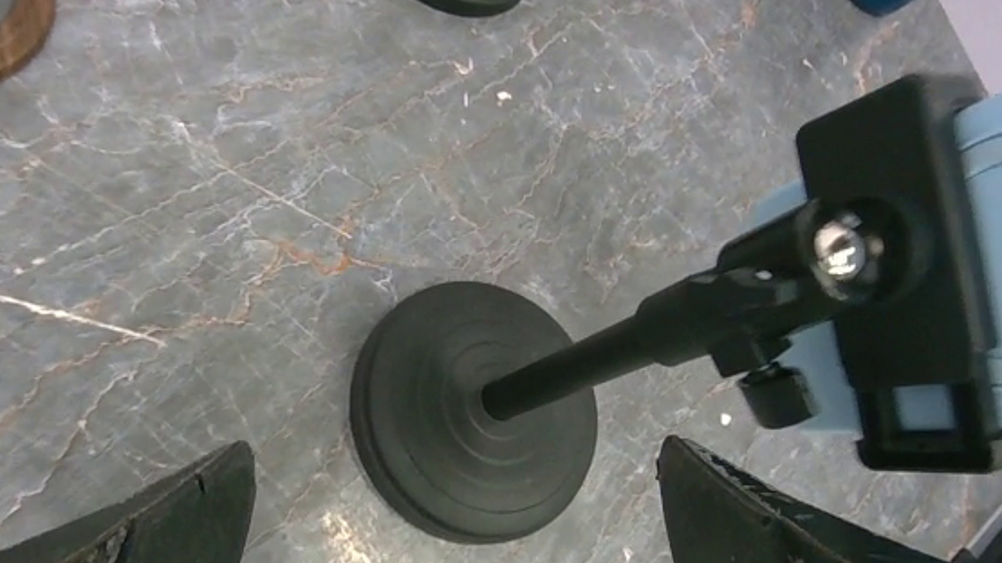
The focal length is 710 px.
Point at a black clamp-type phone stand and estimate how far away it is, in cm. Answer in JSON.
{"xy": [472, 405], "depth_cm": 28.6}
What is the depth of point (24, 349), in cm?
23.8
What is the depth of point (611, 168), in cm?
38.0
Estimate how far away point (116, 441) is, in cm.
24.3
